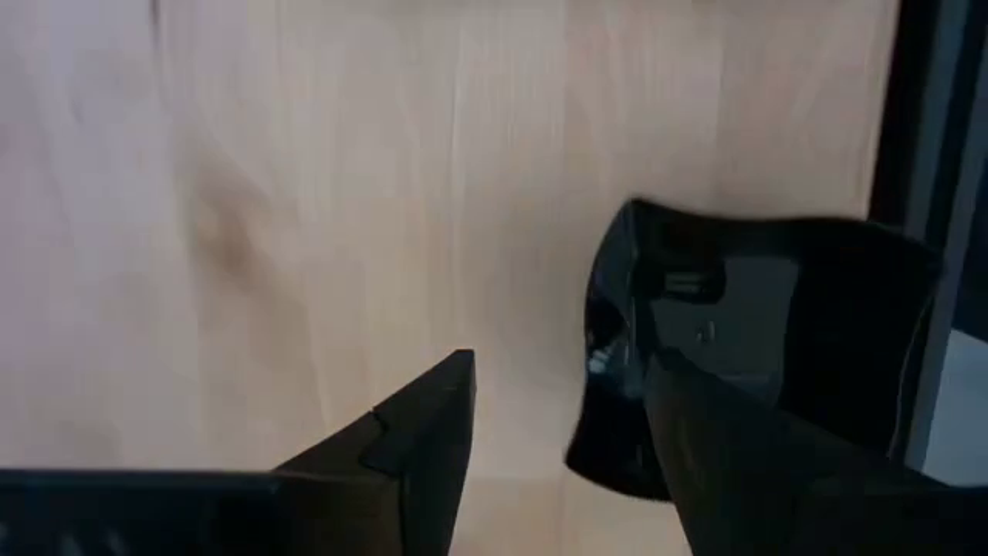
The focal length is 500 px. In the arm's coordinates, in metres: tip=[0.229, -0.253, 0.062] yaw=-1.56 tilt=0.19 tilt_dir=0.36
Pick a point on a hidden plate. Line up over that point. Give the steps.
Hidden plate: at (758, 348)
Where the gripper would land: (540, 301)
Error right in the picture ≈ 0.075 m
Error up in the picture ≈ -0.013 m
Picture right, in the arm's axes = (cos(yaw), sin(yaw)) = (cos(-1.56), sin(-1.56)) = (0.011, -1.000)
Picture up, in the arm's axes = (-sin(yaw), cos(yaw)) = (1.000, 0.011)
Move = error right * picture right + error up * picture up = 0.075 * (0.011, -1.000) + (-0.013) * (1.000, 0.011) = (-0.012, -0.075) m
New position = tip + move = (0.229, -0.253) + (-0.012, -0.075) = (0.217, -0.328) m
Length of the move = sqrt((-0.012)^2 + (-0.075)^2) = 0.076 m
Lined up already (within 0.02 m)? 0.076 >= 0.02, so no
